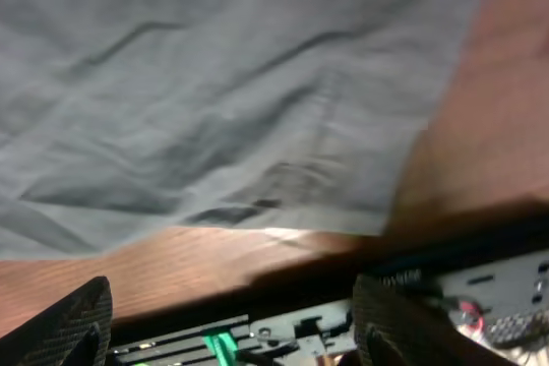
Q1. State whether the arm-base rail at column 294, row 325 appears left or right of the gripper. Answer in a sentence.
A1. In this image, the arm-base rail at column 294, row 325 sits on the gripper's right.

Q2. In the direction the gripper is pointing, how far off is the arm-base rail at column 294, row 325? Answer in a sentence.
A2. The axial distance from the jaws to the arm-base rail at column 294, row 325 is 10.0 centimetres.

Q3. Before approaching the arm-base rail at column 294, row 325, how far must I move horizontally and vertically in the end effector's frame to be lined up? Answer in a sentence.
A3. The sideways and vertical offset from the gripper's axis to the arm-base rail at column 294, row 325 is 4.6 centimetres right and 12.0 centimetres down.

